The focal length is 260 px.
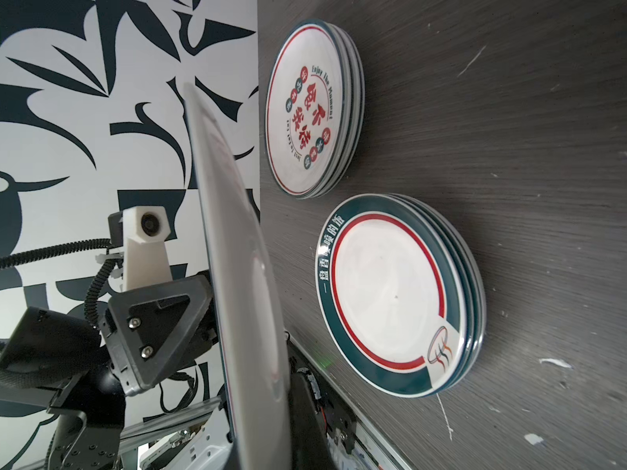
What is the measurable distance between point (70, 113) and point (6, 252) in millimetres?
265

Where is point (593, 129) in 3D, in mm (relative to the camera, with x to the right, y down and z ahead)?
(163, -58, 178)

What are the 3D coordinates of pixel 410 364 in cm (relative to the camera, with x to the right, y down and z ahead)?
(8.6, 10.9, 24.9)

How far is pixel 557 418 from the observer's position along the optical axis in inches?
8.01

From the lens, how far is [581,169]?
0.184 metres

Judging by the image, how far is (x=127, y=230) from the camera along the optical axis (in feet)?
0.673

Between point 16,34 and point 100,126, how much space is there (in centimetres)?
16.3

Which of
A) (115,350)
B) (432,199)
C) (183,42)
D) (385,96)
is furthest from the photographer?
(183,42)

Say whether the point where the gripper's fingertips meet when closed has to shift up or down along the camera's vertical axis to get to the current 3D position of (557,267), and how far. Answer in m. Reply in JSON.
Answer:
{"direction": "up", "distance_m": 0.031}

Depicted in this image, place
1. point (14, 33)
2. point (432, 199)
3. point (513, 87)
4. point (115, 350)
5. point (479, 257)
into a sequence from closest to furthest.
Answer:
point (115, 350)
point (513, 87)
point (479, 257)
point (432, 199)
point (14, 33)

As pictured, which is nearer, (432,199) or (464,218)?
(464,218)

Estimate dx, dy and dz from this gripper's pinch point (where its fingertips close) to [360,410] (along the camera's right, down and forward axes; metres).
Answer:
(0.075, 0.181, 0.288)

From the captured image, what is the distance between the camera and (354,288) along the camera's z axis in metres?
0.314

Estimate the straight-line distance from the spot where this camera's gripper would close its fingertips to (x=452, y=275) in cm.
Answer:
15.9

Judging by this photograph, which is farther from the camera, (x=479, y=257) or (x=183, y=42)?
(x=183, y=42)

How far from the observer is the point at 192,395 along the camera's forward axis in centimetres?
66.3

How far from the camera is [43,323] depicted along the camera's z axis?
0.188m

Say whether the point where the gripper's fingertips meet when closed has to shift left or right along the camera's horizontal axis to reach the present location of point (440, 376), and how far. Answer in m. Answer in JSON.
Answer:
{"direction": "right", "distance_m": 0.110}

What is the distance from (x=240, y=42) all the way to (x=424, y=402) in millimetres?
707

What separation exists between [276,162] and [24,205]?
0.465 metres

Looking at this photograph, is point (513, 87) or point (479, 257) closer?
point (513, 87)

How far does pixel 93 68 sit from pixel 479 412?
73.2 cm

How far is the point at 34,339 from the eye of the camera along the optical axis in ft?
0.599

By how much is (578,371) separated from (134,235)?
0.329m

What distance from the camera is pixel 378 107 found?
1.008 ft

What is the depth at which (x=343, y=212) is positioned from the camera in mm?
299

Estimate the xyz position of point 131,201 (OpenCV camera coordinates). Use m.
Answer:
(-0.387, -0.067, 0.515)
